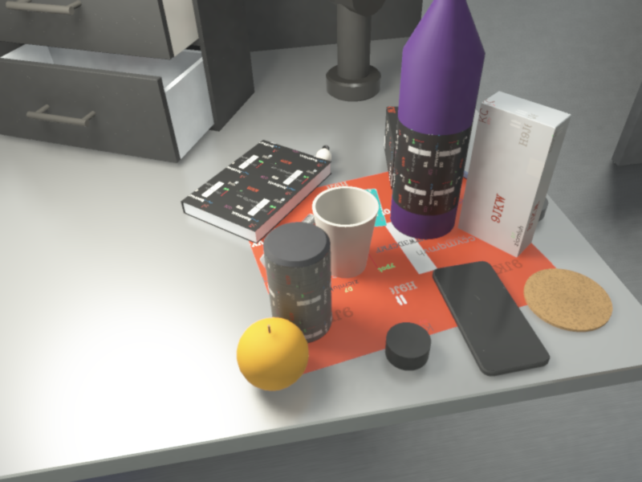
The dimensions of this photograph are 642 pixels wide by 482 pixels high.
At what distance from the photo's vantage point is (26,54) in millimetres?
925

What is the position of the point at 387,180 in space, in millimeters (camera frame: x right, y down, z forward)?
(100, -91, 797)

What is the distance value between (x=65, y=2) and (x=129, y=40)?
0.10 metres

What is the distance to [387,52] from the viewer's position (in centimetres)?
116.4

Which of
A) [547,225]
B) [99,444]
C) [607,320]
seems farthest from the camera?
[547,225]

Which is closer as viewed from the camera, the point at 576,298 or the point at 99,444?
the point at 99,444

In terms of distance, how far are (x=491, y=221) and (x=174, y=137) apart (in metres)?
0.48

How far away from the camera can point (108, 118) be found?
81.4 centimetres

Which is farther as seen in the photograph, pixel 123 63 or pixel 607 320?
pixel 123 63

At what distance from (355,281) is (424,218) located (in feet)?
0.40

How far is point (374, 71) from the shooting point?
1010 millimetres

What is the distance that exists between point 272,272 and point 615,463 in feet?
3.72

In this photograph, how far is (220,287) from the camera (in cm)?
63.9

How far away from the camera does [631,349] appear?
0.56m

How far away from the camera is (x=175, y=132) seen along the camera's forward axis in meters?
0.81

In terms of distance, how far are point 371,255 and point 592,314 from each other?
0.853ft

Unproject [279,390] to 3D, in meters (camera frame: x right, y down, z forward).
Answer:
(-0.041, 0.150, 0.529)

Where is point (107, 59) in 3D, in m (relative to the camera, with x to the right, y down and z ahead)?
(-0.380, -0.324, 0.942)

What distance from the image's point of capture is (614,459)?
48.64 inches

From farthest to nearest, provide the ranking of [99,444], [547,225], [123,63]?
1. [123,63]
2. [547,225]
3. [99,444]

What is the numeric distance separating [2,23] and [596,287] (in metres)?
0.92

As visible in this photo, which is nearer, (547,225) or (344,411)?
(344,411)

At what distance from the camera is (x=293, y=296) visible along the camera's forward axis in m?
0.52
